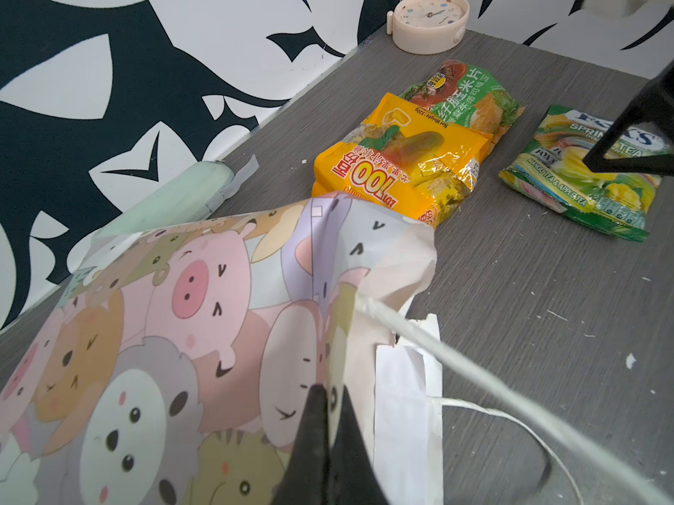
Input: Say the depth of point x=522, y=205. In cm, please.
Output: About 33.1 centimeters.
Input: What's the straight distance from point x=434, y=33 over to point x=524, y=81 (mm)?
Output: About 156 millimeters.
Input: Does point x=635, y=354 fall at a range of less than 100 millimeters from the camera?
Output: No.
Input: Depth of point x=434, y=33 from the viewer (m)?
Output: About 0.456 meters.
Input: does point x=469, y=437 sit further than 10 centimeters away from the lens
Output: Yes.
